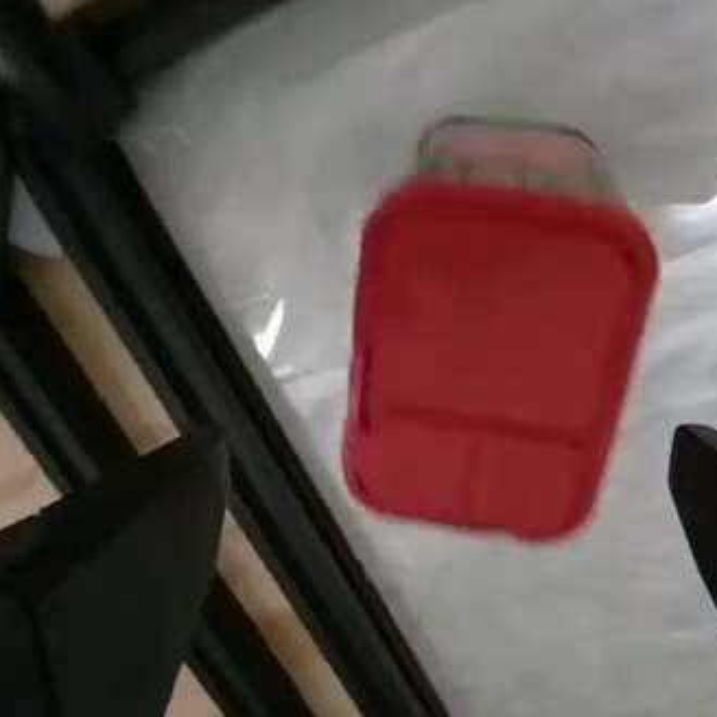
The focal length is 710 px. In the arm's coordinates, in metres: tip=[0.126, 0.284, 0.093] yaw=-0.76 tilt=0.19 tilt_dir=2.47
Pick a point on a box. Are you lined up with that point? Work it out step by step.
Box: pixel (497, 350)
Where the gripper would land: (463, 411)
Error right in the picture ~ 0.005 m
Error up in the picture ~ 0.012 m
Picture right, in the arm's axes = (cos(yaw), sin(yaw)) = (cos(-0.76), sin(-0.76)) = (0.725, -0.689)
Picture up, in the arm's axes = (-sin(yaw), cos(yaw)) = (0.689, 0.725)
Move = error right * picture right + error up * picture up = 0.005 * (0.725, -0.689) + 0.012 * (0.689, 0.725) = (0.012, 0.005) m
Target = tip + move = (0.126, 0.284) + (0.012, 0.005) = (0.138, 0.289) m
Length of the move = sqrt(0.012**2 + 0.005**2) = 0.013 m
Lined up (within 0.02 m)? 0.013 < 0.02, so yes
